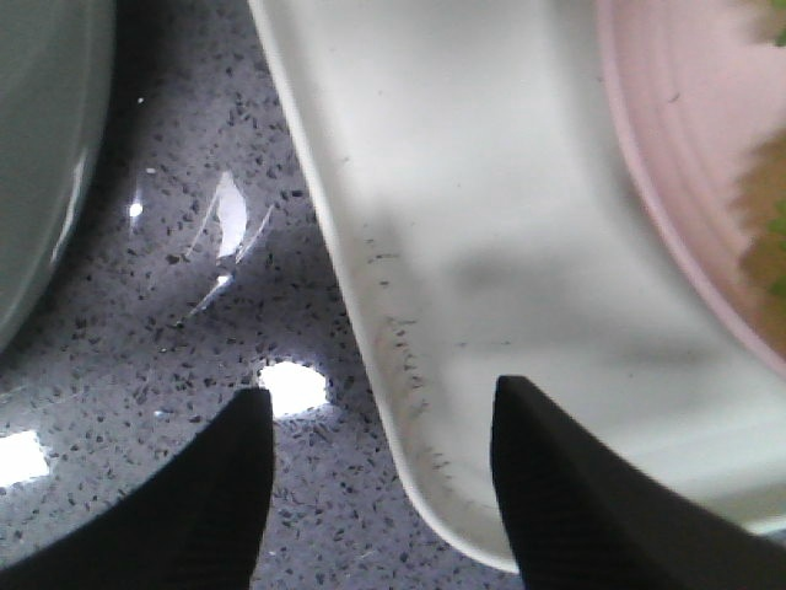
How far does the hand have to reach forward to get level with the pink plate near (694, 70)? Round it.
Something like 3 cm.
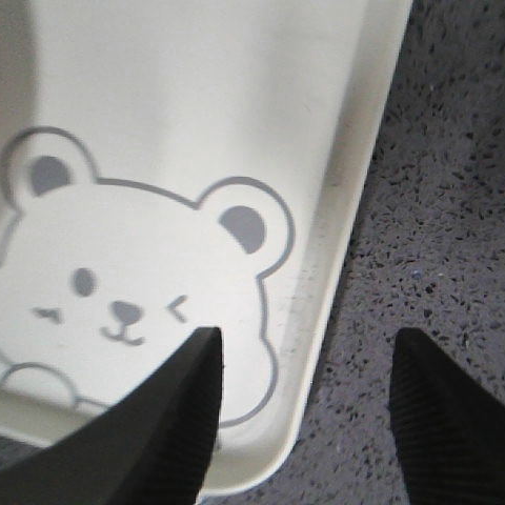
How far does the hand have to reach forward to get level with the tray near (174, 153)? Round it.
Something like 8 cm.
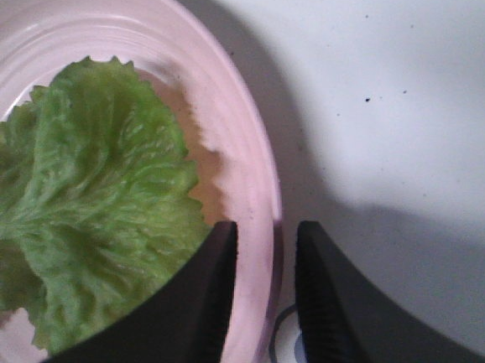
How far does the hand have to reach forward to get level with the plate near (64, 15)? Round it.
Something like 8 cm.
